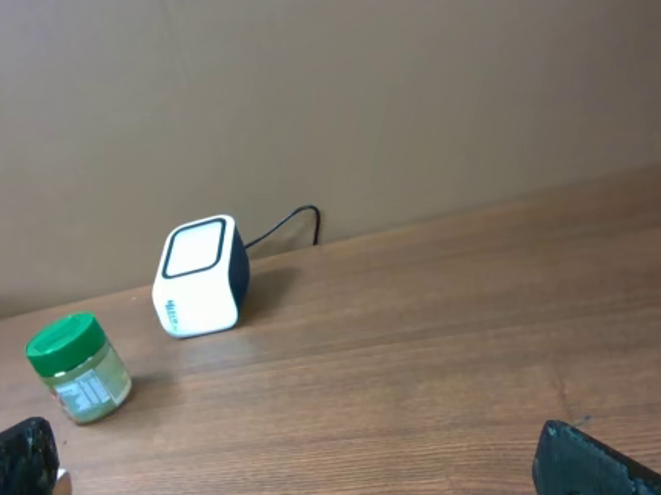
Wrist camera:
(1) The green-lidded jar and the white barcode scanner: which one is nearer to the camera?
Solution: the green-lidded jar
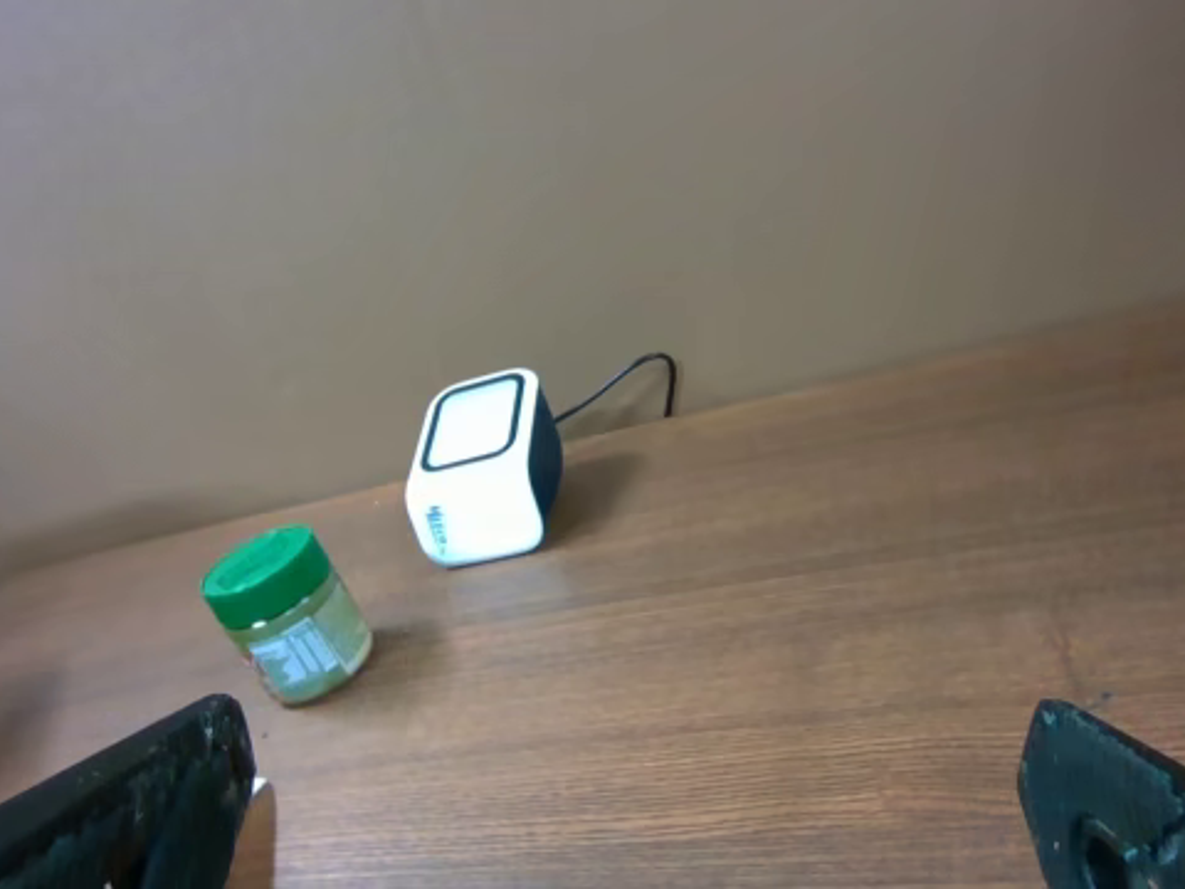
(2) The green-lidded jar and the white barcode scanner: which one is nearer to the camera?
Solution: the green-lidded jar
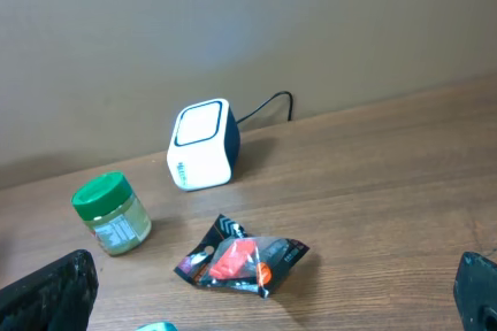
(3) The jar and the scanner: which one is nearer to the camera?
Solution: the jar
